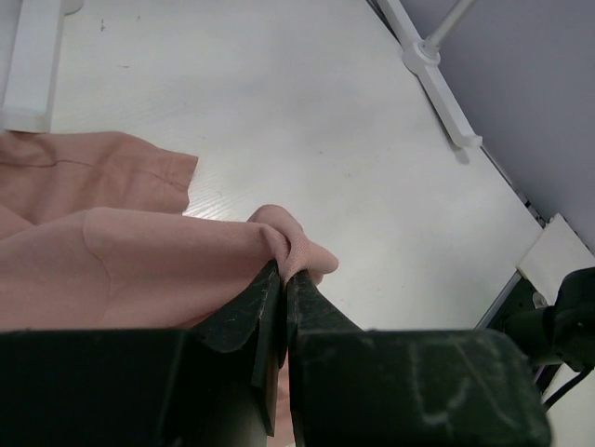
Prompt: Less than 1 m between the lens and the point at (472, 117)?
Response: yes

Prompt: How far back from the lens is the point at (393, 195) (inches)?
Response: The camera is 18.6 in from the point at (393, 195).

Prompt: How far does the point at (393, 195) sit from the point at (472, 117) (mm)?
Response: My estimate is 315 mm.

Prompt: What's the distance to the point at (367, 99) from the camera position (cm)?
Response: Its depth is about 52.6 cm.

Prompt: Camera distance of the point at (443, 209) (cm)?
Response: I'd estimate 50.6 cm.

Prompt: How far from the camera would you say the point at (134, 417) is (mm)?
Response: 29 mm or so.

